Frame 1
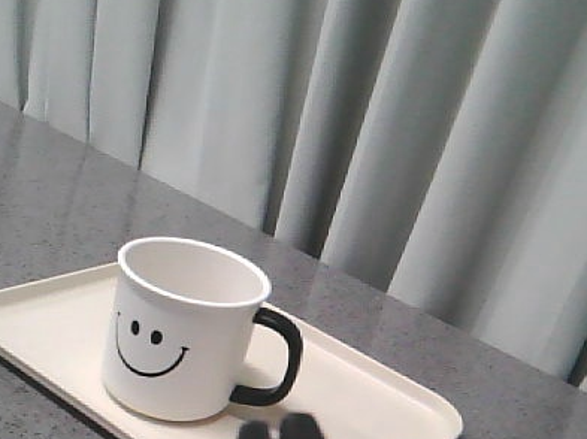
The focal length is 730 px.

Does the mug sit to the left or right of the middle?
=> Left
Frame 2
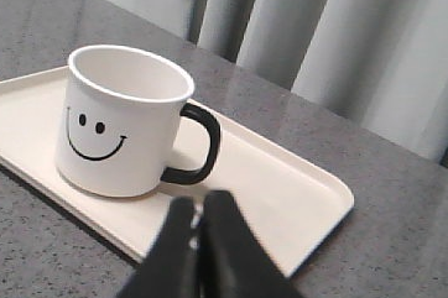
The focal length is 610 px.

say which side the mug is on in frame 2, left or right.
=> Left
